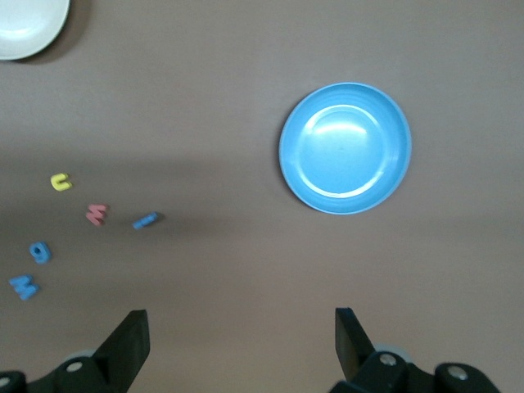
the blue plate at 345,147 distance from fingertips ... 382 millimetres.
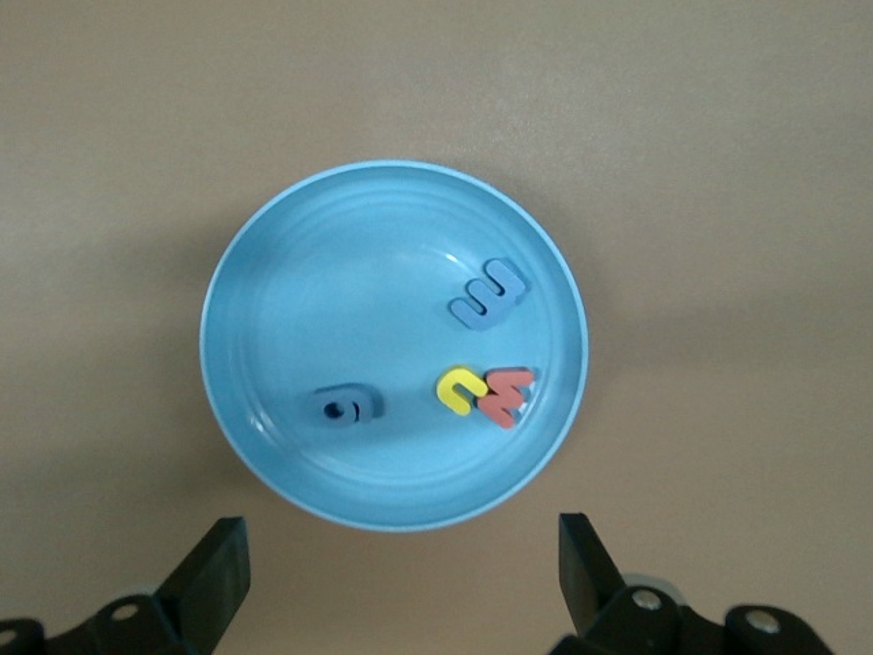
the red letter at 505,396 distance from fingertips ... 135 millimetres.
